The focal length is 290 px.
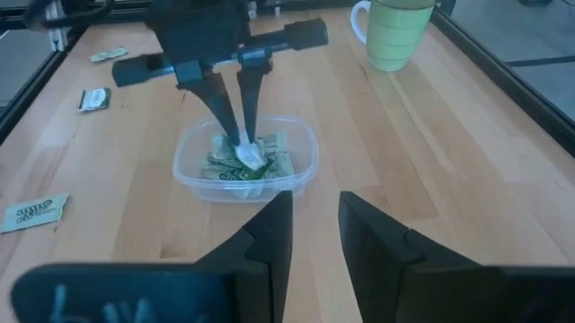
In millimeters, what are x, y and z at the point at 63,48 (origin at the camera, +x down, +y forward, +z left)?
(-210, 538, 417)

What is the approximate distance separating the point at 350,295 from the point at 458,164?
0.208m

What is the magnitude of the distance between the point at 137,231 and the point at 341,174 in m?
0.224

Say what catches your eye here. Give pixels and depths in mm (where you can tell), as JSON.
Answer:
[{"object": "whitish packet", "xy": [244, 157], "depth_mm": 304}, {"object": "clear bin", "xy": [301, 161]}]

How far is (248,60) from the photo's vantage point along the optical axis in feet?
0.799

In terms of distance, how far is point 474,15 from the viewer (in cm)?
257.8

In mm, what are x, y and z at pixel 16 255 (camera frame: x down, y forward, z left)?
(90, 275, 257)

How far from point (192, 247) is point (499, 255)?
288 millimetres

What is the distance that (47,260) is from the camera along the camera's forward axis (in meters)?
0.270

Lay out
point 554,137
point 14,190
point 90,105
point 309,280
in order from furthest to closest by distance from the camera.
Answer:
1. point 90,105
2. point 554,137
3. point 14,190
4. point 309,280

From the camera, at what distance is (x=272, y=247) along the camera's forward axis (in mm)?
65

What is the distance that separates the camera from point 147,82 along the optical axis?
463 millimetres

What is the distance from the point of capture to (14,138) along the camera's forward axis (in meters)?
0.382

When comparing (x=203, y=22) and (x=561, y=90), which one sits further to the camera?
(x=561, y=90)

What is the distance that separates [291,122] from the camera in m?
0.333

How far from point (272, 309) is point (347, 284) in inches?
8.21

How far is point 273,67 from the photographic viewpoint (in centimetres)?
48.9

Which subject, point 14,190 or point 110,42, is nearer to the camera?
point 14,190
